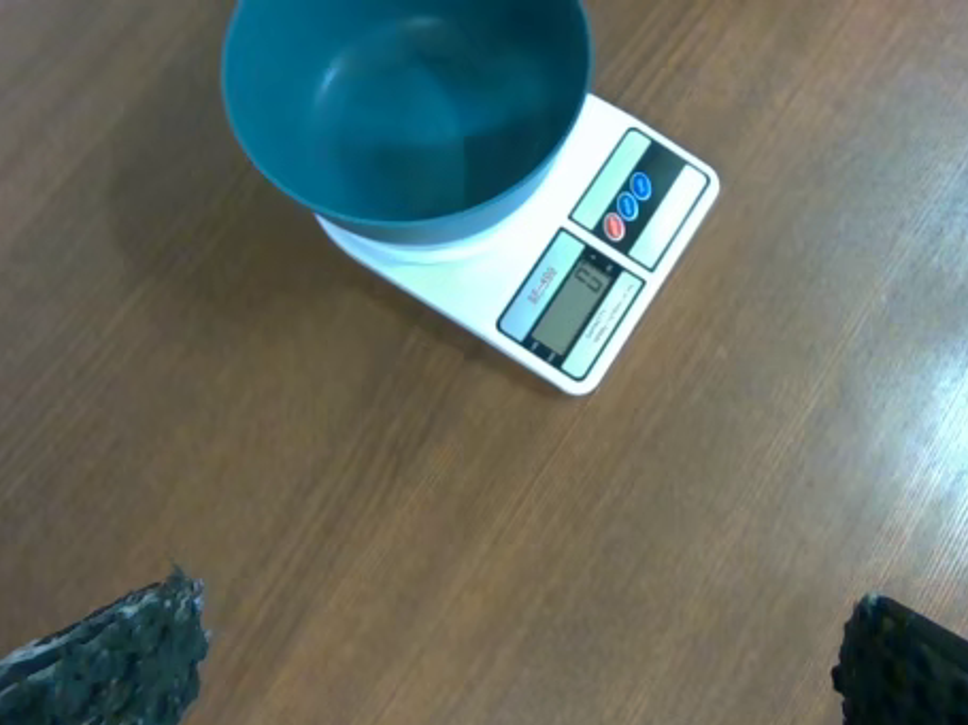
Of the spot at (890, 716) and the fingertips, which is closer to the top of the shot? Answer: The fingertips are nearer the top of the shot than the spot at (890, 716).
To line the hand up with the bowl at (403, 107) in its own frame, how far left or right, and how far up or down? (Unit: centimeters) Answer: The in-plane displacement from the gripper axis to the bowl at (403, 107) amounts to 7.1 cm to the left and 4.2 cm up.
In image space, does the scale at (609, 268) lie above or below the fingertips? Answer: In the picture, the scale at (609, 268) is above the fingertips.
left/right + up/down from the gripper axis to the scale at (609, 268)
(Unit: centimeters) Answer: Go 4.2 cm to the right and 3.8 cm down.
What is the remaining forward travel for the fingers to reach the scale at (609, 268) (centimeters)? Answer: About 29.6 cm.
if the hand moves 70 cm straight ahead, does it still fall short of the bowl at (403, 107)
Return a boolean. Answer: False
